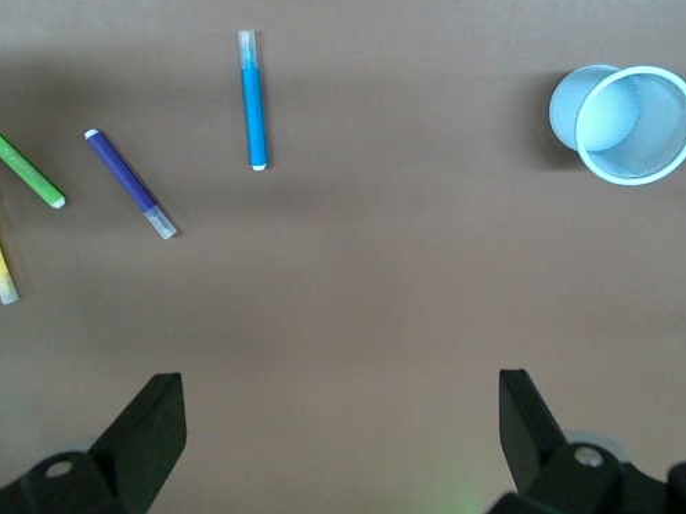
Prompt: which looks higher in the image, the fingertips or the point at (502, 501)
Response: the fingertips

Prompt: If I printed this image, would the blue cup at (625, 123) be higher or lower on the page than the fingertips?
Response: higher

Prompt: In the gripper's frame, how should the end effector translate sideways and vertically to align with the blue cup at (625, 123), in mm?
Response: 239 right; 79 up

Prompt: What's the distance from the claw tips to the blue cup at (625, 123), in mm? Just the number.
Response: 414

